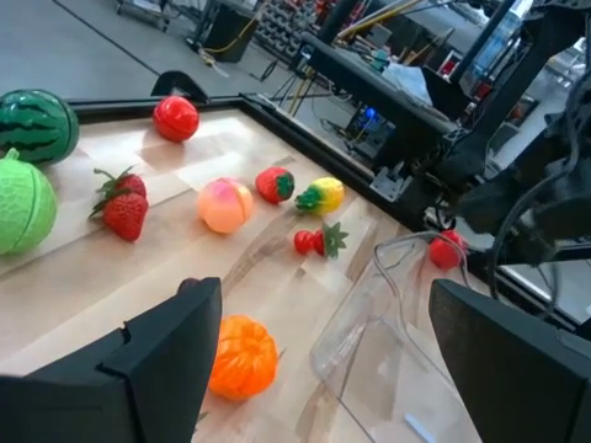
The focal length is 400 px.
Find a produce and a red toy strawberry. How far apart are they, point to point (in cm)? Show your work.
Produce: at (319, 201), depth ≈ 51.7 cm
Red toy strawberry: at (276, 179), depth ≈ 48.3 cm
Difference across the image ≈ 6.0 cm
Depth difference = 51.7 − 48.3 = 3.4 cm
Distance = √(difference across the image² + depth difference²) = √(6.0² + 3.4²) = 6.9 cm
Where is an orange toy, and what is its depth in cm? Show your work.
Position in the image: (245, 362)
Edges: (238, 400), (253, 321)
Size in pixels = √((253 − 238)² + (400 − 321)²) = 80 px
Physical size ≈ 4.8 cm
Depth = focal length × physical size ÷ size in pixels = 400 × 4.8 ÷ 80 = 24.0 cm
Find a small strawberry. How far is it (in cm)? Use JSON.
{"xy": [128, 180], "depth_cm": 33.2}
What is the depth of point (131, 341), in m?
0.07
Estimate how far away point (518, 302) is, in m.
0.67
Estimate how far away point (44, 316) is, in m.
0.23
